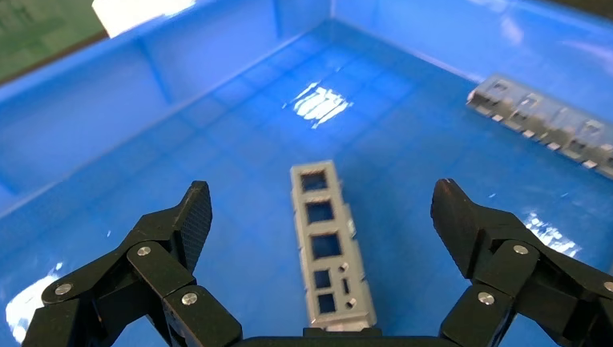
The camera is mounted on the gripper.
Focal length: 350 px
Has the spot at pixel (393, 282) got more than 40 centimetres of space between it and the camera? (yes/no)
No
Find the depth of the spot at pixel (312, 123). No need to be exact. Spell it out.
Twenty-seven centimetres
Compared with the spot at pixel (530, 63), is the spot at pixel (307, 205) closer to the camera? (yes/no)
Yes
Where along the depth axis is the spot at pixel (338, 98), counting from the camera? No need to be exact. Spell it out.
Twenty-nine centimetres
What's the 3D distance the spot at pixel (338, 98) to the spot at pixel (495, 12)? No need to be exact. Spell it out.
Thirteen centimetres
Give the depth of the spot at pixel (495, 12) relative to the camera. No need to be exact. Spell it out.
Twenty-six centimetres
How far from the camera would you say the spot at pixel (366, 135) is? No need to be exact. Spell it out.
Twenty-seven centimetres
